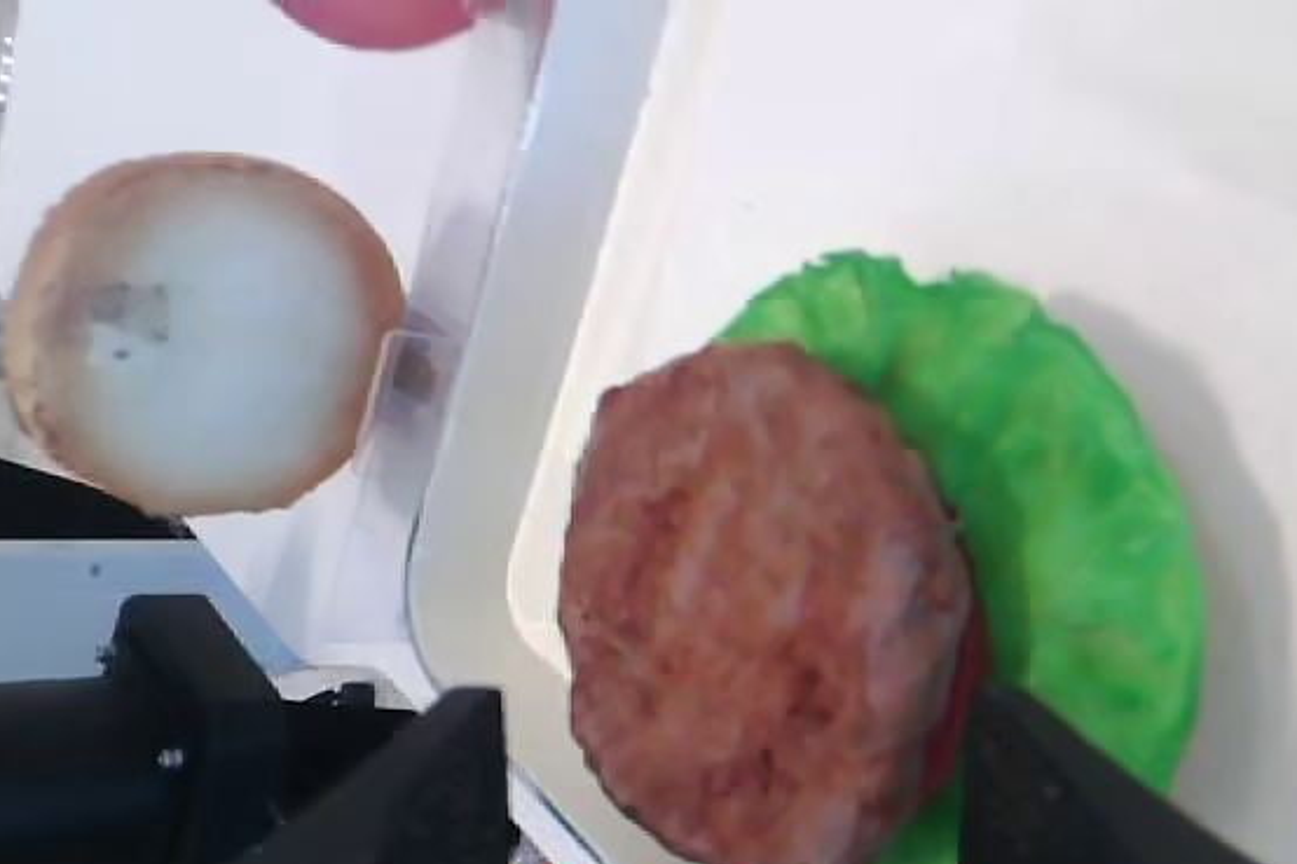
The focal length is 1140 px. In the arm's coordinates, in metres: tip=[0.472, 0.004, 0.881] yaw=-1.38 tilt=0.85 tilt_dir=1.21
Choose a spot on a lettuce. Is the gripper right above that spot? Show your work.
Lettuce: pixel (1082, 518)
Spot straight below the gripper: (1116, 690)
Offset right in the image ≈ 0.006 m (measured parallel to the ground, though from here the point appears left of the landing spot)
Offset up in the image ≈ 0.027 m
Image right, in the arm's axes = (cos(yaw), sin(yaw)) = (cos(-1.38), sin(-1.38)) = (0.190, -0.982)
Image up, in the arm's axes = (-sin(yaw), cos(yaw)) = (0.982, 0.190)
Move = offset right * image right + offset up * image up = 0.006 * (0.190, -0.982) + 0.027 * (0.982, 0.190) = (0.028, -0.001) m
New position = tip + move = (0.472, 0.004) + (0.028, -0.001) = (0.500, 0.003) m
Distance to move = sqrt(0.028^2 + (-0.001)^2) = 0.028 m
Lined up (within 0.02 m)? 0.028 >= 0.02, so no
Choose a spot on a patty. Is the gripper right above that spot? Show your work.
Patty: pixel (766, 609)
Spot straight below the gripper: (1116, 690)
Offset right in the image ≈ -0.037 m
Offset up in the image ≈ 0.013 m
Image right, in the arm's axes = (cos(yaw), sin(yaw)) = (cos(-1.38), sin(-1.38)) = (0.190, -0.982)
Image up, in the arm's axes = (-sin(yaw), cos(yaw)) = (0.982, 0.190)
Move = offset right * image right + offset up * image up = -0.037 * (0.190, -0.982) + 0.013 * (0.982, 0.190) = (0.006, 0.039) m
New position = tip + move = (0.472, 0.004) + (0.006, 0.039) = (0.478, 0.043) m
Distance to move = sqrt(0.006^2 + 0.039^2) = 0.039 m
Lined up (within 0.02 m)? 0.039 >= 0.02, so no
